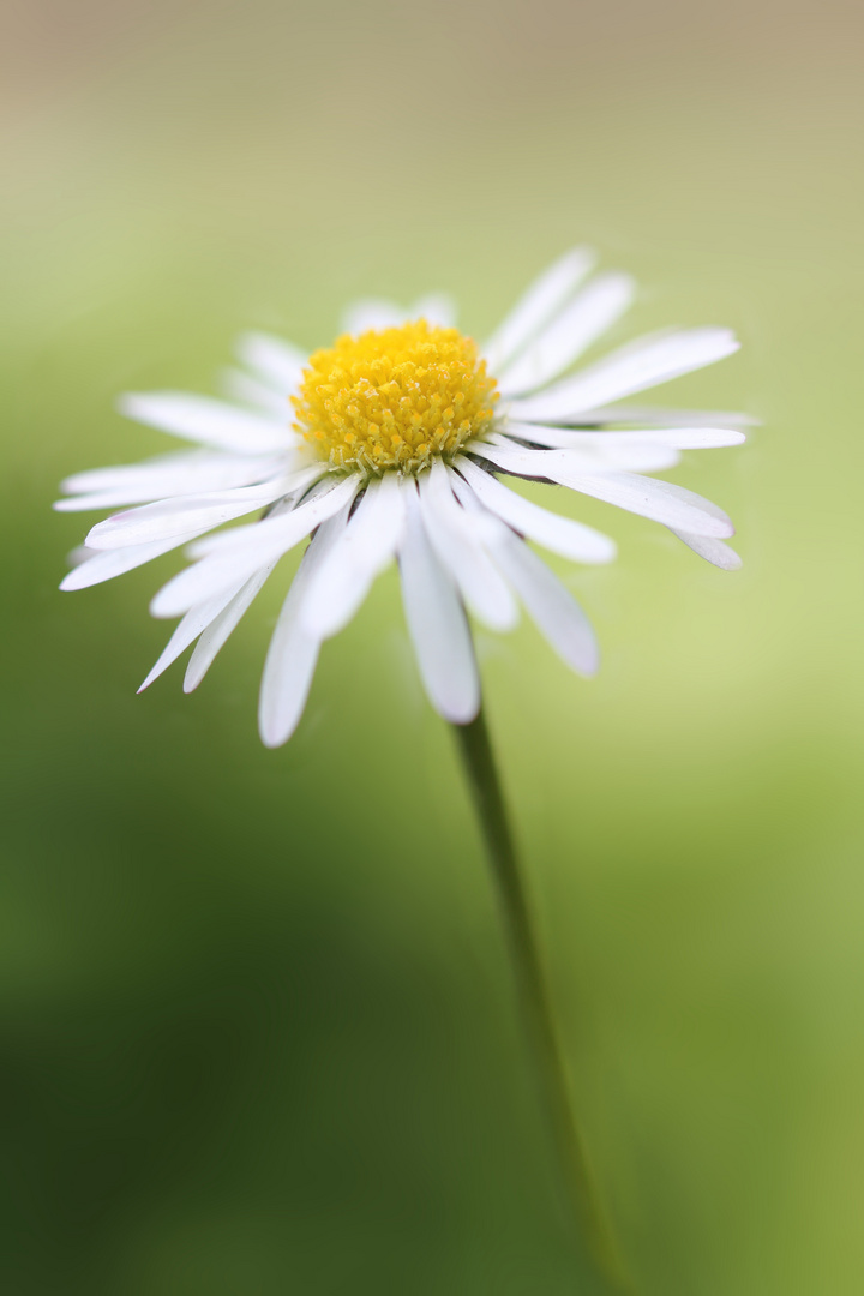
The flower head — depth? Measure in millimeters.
Approx. 47 mm.
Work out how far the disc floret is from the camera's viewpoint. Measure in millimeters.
Approx. 48 mm.
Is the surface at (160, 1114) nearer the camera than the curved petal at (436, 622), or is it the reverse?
The curved petal at (436, 622).
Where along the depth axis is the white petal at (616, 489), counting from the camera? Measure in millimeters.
Approx. 44 mm.
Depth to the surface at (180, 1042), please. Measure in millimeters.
Approx. 65 mm.
